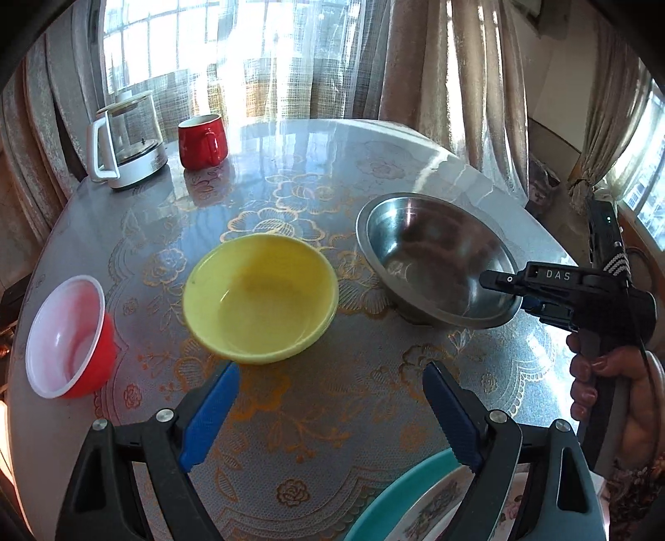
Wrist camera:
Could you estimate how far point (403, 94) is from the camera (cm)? Roughly 71.8 cm.
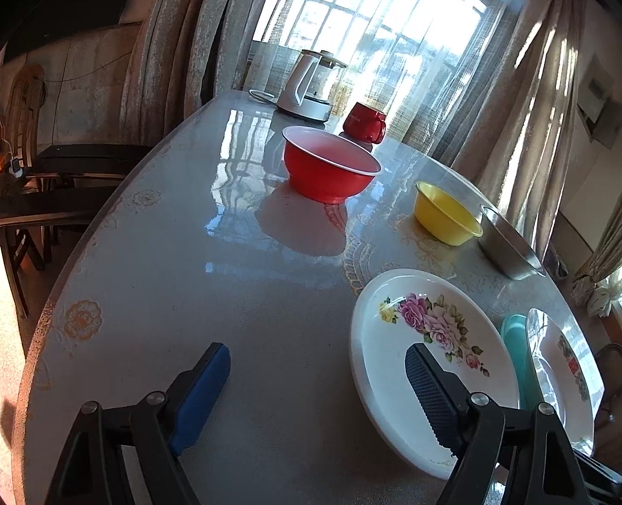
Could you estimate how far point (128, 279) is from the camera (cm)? Roughly 12.6 cm.
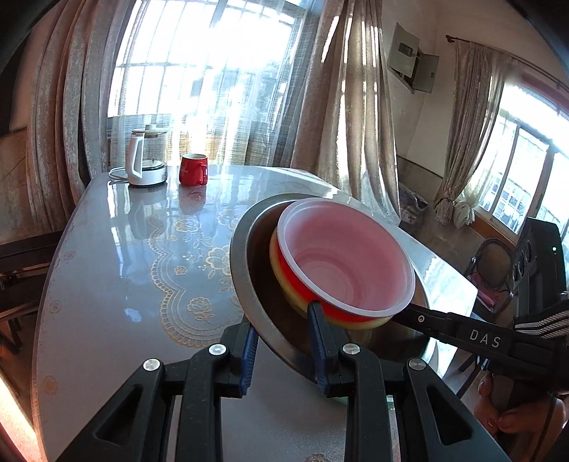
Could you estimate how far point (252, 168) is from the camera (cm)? Roughly 91.3 cm.
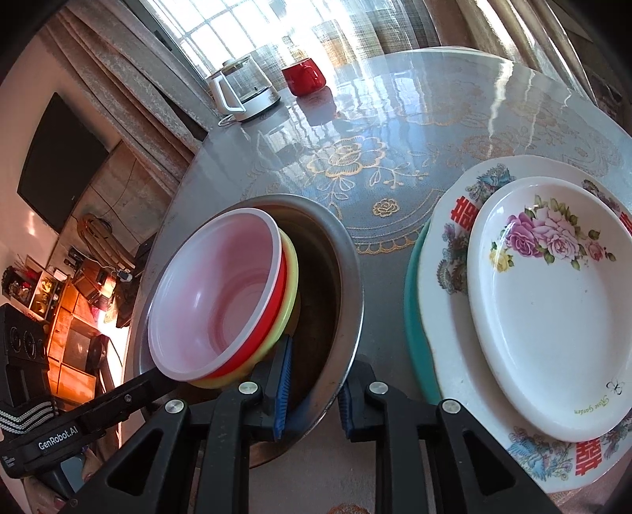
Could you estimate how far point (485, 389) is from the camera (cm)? Roughly 7.0 cm.
